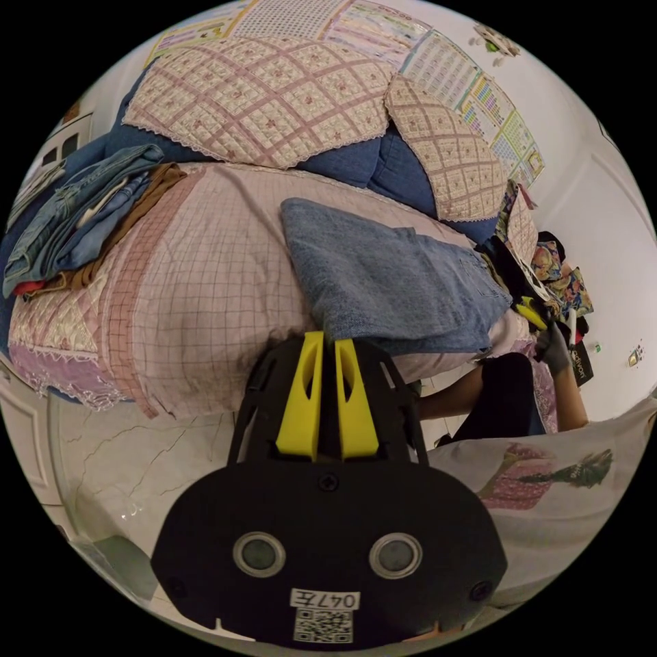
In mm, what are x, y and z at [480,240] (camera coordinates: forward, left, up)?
(1388, -1447, 905)

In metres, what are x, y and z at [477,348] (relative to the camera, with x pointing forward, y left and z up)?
(0.604, -0.555, -0.053)

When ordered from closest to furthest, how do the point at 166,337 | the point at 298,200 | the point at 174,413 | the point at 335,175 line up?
the point at 166,337 → the point at 174,413 → the point at 298,200 → the point at 335,175

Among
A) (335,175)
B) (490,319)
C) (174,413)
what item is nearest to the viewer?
(174,413)

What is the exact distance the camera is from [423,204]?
1.10 m

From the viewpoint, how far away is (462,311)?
2.060 ft

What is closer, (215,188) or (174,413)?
(174,413)

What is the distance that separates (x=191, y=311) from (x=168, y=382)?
0.462ft

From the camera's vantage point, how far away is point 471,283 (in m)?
0.78

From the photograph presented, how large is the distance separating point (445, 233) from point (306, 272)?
128.0 cm

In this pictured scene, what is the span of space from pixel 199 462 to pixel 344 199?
1.54 metres

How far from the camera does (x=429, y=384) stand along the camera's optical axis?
1544 mm

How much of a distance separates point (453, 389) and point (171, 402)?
1.12 m

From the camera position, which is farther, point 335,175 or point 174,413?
point 335,175

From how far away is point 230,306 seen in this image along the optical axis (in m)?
0.33

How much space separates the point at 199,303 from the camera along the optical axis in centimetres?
31.0

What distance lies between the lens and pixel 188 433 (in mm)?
832

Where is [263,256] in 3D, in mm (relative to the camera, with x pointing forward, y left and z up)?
(399, 150, 176)

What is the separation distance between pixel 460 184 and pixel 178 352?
184.2 cm

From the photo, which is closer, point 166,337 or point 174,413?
point 166,337

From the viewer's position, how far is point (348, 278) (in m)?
0.36

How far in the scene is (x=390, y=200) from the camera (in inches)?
41.78

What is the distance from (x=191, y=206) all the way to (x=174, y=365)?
48.2 cm
